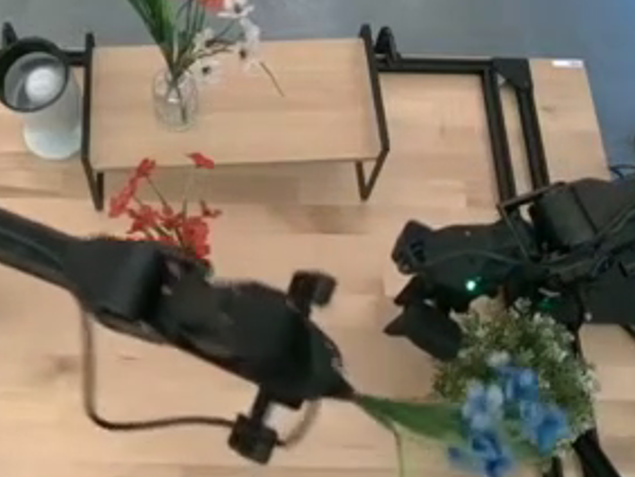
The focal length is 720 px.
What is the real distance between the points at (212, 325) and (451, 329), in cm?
34.5
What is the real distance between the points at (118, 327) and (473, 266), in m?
0.348
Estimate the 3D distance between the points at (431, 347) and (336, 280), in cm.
17.1
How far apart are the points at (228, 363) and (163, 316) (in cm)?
8.9
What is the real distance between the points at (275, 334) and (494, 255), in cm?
26.5
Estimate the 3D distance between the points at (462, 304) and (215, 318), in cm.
37.9
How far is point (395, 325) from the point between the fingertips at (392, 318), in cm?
4.7
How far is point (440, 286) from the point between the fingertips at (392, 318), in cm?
10.6
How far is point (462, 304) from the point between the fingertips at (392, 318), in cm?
10.8
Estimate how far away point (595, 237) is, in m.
0.689
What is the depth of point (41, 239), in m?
0.624
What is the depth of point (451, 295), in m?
0.802
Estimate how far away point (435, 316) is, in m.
0.778
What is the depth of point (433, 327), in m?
0.765
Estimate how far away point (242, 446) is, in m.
0.641
